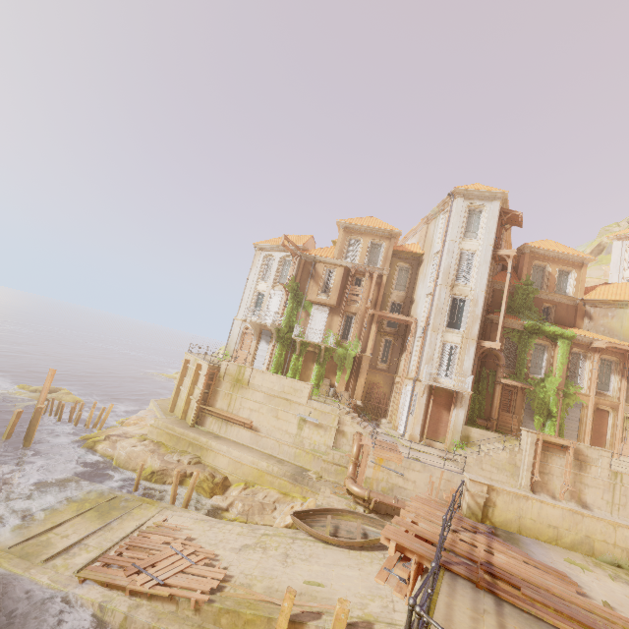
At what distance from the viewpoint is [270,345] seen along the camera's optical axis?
30484 millimetres

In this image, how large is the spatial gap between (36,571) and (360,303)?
84.6 ft

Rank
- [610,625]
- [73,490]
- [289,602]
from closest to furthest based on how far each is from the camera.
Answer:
[610,625] < [289,602] < [73,490]

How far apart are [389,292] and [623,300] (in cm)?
1874

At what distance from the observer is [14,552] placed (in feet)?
41.2

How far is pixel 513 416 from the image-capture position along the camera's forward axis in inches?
977

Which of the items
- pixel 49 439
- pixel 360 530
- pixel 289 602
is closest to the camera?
pixel 289 602

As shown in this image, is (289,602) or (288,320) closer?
(289,602)

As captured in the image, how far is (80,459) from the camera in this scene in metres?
22.3

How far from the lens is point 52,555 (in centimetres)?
1273

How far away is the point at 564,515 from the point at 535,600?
4564 millimetres

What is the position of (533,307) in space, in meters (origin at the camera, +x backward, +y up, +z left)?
(-28.48, 0.67, -19.81)

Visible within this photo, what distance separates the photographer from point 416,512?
8.73m

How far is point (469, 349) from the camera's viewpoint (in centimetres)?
2373

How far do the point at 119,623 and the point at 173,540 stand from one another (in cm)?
428

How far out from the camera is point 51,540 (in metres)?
13.7

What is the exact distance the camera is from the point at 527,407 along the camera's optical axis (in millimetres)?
25172

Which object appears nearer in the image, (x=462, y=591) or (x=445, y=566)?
(x=462, y=591)

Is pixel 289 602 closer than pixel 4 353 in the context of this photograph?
Yes

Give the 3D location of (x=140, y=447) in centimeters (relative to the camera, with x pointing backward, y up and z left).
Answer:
(-2267, -960, 1258)

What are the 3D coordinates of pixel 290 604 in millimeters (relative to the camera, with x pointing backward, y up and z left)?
(-10484, -9682, 803)

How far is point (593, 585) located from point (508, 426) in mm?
19561

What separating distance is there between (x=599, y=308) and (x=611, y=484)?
15.1 meters
